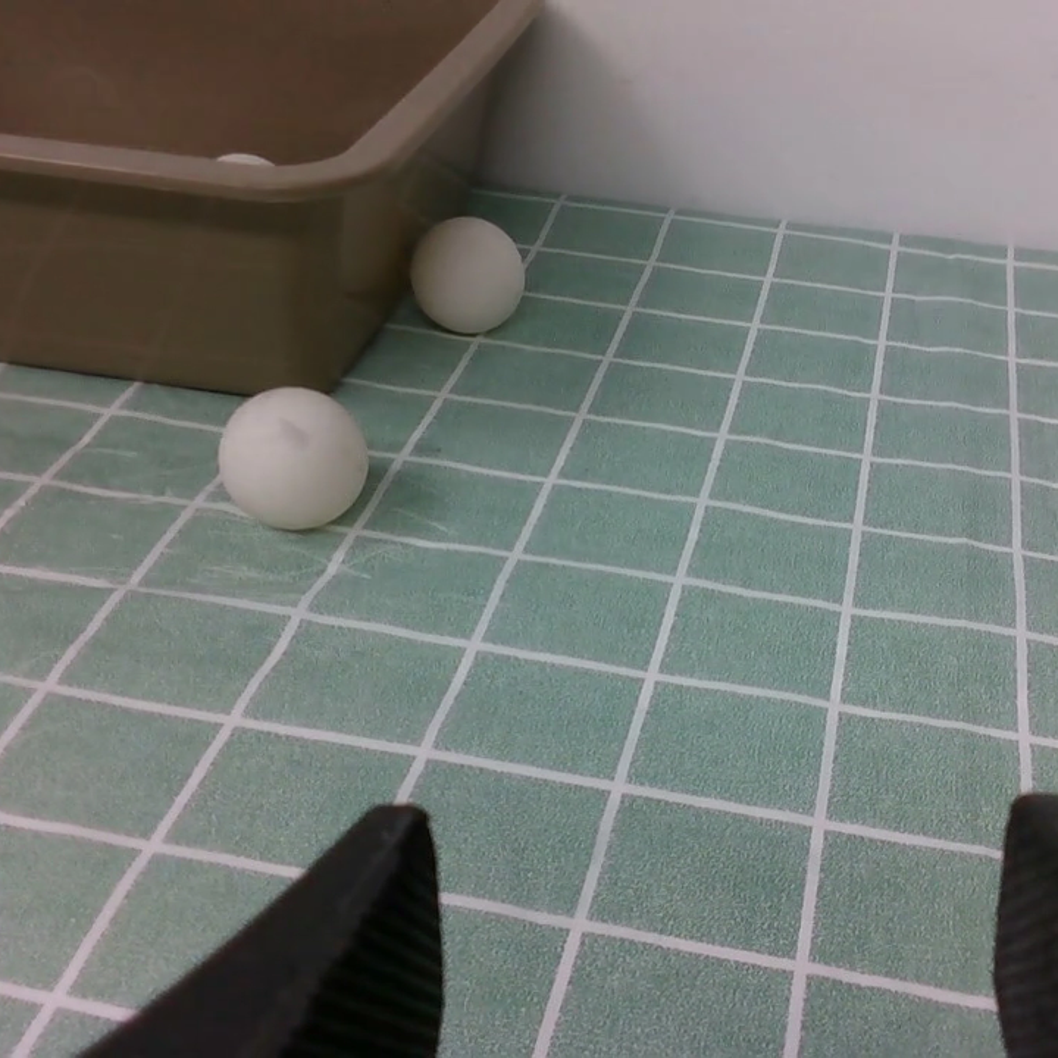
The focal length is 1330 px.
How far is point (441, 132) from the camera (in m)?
0.46
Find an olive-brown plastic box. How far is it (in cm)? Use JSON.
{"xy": [46, 240], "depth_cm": 38.7}
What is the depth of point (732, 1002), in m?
0.26
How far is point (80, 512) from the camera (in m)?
0.37
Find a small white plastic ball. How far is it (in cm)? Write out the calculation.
Location: (294, 453)
Endpoints: (240, 406), (345, 511)
Span in pixels = sqrt((345 - 240)**2 + (511 - 406)**2) = 148 px
True span ~ 3.9 cm
Distance = focal length * true span / span in pixels = 1330 * 3.9 / 148 = 35.0 cm
